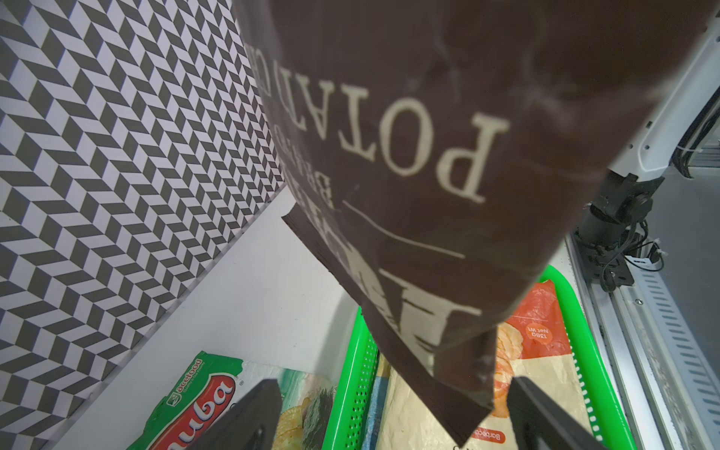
### Locate a green-white Chuba bag with one point. (Use 'none' if it's out of view.)
(203,393)

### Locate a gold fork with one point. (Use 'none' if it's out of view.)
none

